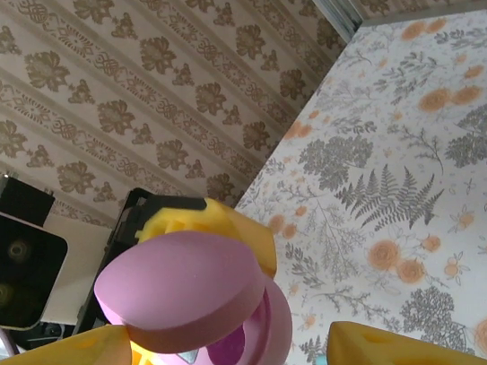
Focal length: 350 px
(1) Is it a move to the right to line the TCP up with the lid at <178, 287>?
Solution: no
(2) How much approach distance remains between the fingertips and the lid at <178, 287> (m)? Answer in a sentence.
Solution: Along the tool axis, the lid at <178, 287> sits beyond the tool tip by 0.008 m.
